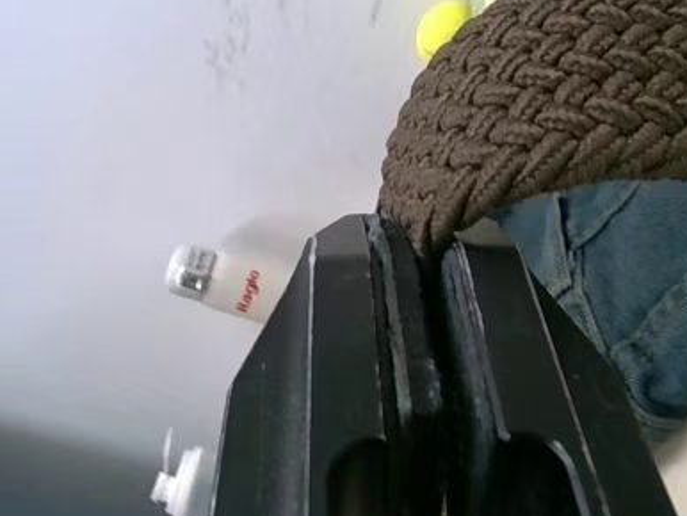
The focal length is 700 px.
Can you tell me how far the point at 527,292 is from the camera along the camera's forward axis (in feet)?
0.24

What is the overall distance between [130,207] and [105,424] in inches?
14.57

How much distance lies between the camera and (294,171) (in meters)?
0.73

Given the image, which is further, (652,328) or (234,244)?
(234,244)

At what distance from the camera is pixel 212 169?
0.75 m

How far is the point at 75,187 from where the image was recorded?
0.78 m

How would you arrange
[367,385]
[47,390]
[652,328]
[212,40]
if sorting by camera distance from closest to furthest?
[367,385] < [652,328] < [212,40] < [47,390]

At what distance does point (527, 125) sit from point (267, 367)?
40mm

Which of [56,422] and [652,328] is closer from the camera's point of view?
[652,328]

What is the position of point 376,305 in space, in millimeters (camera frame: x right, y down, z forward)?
(3, 5, 70)

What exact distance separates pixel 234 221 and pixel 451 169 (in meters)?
0.71

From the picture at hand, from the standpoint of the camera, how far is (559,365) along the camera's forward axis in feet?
0.21

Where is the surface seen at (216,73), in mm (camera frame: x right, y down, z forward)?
(-128, -185, 685)

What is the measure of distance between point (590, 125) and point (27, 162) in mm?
794

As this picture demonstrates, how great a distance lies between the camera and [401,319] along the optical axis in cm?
7.0

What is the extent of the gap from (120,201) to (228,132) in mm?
162

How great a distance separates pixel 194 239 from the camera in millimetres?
800

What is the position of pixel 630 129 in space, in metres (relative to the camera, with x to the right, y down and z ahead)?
(0.033, -0.015, 0.078)

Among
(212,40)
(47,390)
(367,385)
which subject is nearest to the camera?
(367,385)

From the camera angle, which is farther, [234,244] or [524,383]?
[234,244]

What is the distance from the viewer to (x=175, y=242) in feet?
2.64

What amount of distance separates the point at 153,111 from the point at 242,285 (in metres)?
0.21

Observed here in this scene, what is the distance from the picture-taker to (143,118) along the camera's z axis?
722 millimetres
